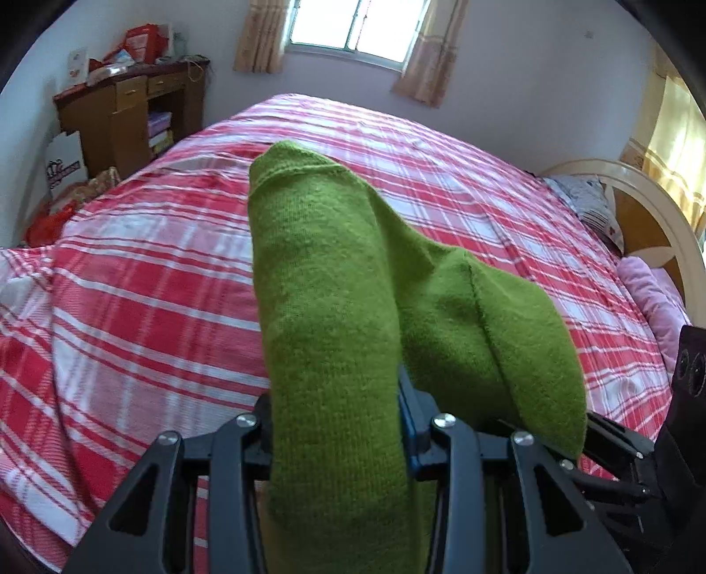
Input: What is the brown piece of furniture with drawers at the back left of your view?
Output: It is a wooden desk.
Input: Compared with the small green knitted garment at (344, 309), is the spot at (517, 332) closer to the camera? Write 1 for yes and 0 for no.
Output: 0
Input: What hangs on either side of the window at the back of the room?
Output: Patterned beige curtains
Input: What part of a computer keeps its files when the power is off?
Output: The storage drive
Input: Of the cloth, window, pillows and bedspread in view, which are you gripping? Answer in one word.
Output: Cloth
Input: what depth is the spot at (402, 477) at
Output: Approx. 0.068 m
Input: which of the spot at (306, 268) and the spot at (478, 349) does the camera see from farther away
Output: The spot at (478, 349)
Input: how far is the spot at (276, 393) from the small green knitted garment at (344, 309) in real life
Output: Approx. 0.035 m
